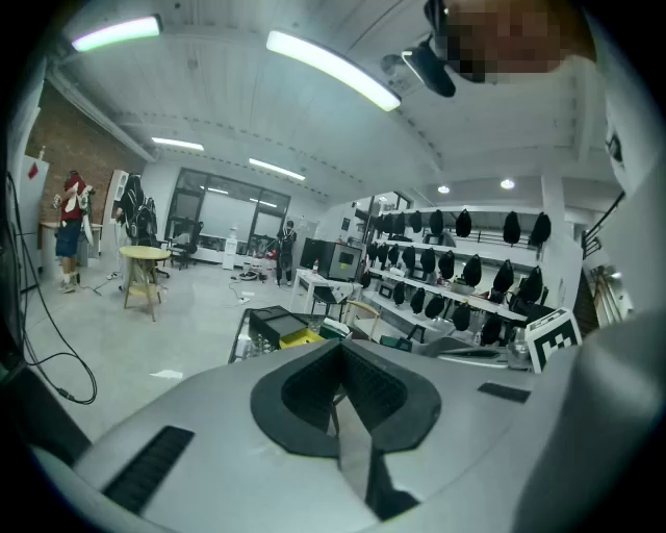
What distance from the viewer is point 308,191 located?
4758 mm

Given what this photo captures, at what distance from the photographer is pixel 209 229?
12.166ft

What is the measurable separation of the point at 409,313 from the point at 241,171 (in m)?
5.197

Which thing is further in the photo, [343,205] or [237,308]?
[343,205]

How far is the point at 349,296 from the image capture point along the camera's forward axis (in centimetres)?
206.9

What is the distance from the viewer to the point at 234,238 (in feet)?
12.324

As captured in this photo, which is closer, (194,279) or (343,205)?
(194,279)

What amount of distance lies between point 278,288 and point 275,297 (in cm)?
50.4

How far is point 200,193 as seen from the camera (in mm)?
3343

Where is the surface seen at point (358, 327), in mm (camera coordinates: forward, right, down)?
(2175, 322, 915)

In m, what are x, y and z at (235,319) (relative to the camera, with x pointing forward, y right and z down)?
(1.790, -1.314, 0.715)

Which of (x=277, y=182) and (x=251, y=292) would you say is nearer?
(x=251, y=292)

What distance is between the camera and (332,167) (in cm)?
306.5

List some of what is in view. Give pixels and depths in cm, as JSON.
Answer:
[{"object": "box", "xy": [276, 325], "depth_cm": 72.1}]

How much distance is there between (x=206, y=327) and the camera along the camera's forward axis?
4.640 ft

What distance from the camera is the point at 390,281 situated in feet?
6.913

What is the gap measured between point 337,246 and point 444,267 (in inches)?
46.93

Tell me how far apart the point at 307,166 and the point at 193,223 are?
3.305 meters
